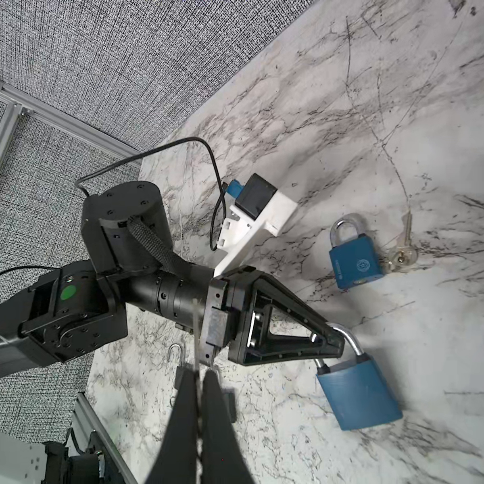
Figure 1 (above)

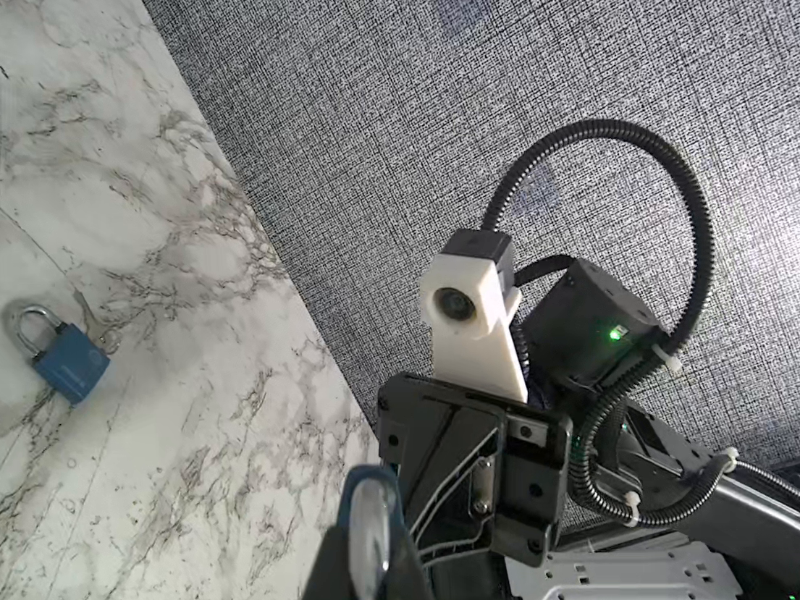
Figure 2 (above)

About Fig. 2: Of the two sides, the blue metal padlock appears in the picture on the left.
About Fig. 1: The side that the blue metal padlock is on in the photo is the right.
